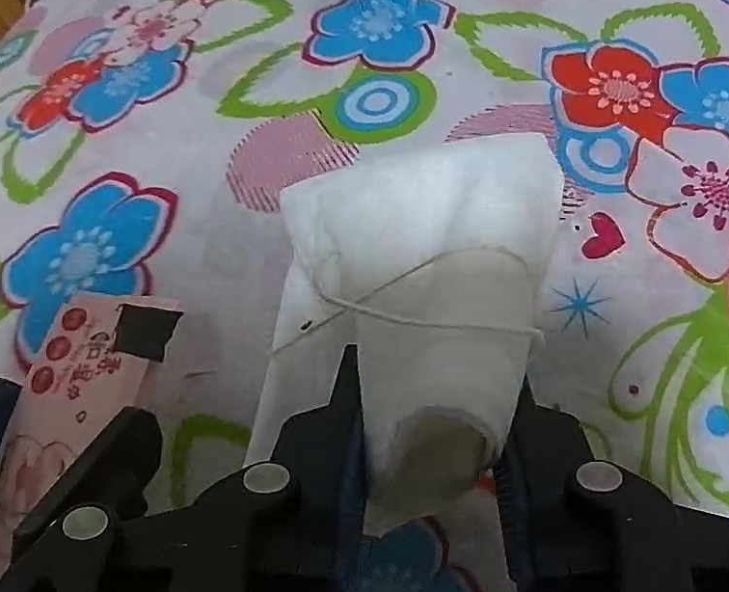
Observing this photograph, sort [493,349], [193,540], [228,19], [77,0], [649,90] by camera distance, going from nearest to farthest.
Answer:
[193,540] < [493,349] < [649,90] < [228,19] < [77,0]

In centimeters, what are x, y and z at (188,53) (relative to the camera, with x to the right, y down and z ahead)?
(-9.8, -12.7, 29.2)

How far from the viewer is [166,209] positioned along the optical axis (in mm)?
225

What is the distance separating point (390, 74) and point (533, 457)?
201 millimetres

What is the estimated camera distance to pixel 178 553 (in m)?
0.068

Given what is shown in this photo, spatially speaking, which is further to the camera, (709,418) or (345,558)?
(709,418)

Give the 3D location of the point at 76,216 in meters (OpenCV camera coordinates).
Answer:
(-0.125, -0.030, 0.234)

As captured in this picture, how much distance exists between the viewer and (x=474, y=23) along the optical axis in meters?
0.259

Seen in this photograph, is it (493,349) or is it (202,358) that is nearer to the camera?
(493,349)

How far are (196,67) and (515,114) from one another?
0.167 meters

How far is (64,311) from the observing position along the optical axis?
16.2 centimetres

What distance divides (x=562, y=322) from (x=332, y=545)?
0.114 metres

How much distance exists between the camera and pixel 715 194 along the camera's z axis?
0.584 feet

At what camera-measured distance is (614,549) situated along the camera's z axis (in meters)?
0.067

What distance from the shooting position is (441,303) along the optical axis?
103 millimetres

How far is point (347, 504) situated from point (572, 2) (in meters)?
0.271

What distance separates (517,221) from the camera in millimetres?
109
